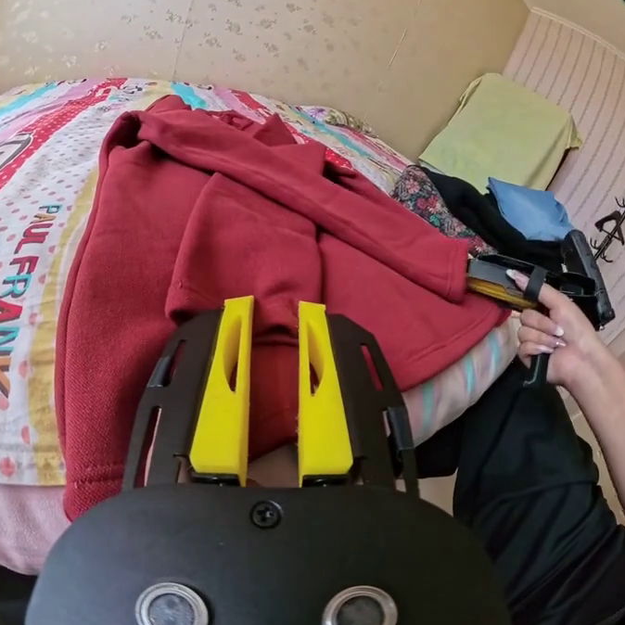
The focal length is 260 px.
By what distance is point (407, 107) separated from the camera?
162.8 centimetres

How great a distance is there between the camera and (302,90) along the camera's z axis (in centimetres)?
128.8

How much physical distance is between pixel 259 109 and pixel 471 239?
1013 mm

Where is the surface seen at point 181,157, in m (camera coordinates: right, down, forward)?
(-0.146, -0.181, 0.246)

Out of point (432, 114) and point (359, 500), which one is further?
point (432, 114)

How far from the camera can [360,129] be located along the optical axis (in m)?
1.42

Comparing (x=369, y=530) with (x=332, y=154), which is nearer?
(x=369, y=530)

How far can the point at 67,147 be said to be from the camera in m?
0.21

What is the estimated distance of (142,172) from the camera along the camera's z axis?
204 mm

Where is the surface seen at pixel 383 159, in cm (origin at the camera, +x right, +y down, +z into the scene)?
(33.9, -68.9, 106.1)

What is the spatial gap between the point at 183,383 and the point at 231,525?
0.05 metres

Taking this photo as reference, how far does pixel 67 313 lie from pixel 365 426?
0.480 feet

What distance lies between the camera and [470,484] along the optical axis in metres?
0.32

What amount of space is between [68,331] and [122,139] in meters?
0.28

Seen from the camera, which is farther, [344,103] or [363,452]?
[344,103]

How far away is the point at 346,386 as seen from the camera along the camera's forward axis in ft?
0.28

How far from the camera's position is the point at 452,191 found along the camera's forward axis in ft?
1.76
